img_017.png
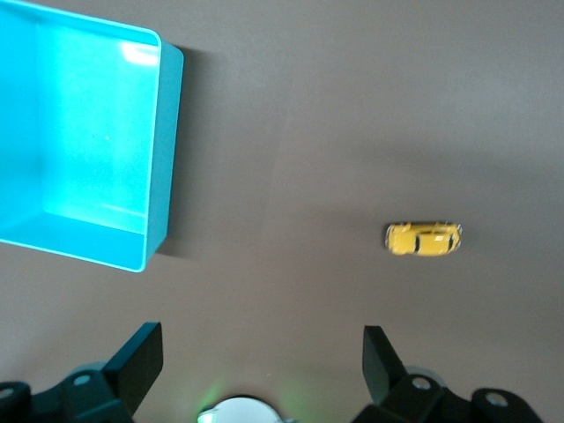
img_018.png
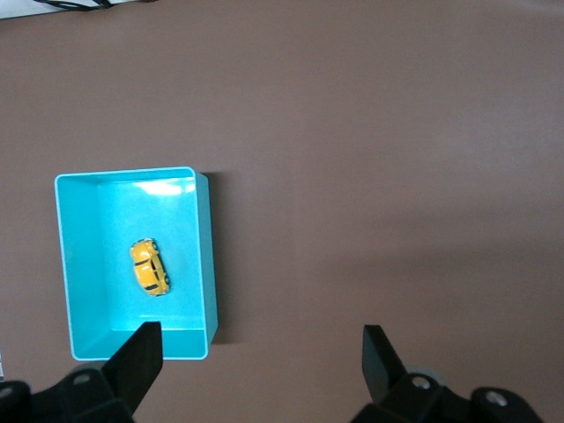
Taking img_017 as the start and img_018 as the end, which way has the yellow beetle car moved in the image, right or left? left
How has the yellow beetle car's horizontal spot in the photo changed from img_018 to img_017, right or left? right
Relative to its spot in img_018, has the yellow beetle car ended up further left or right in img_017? right
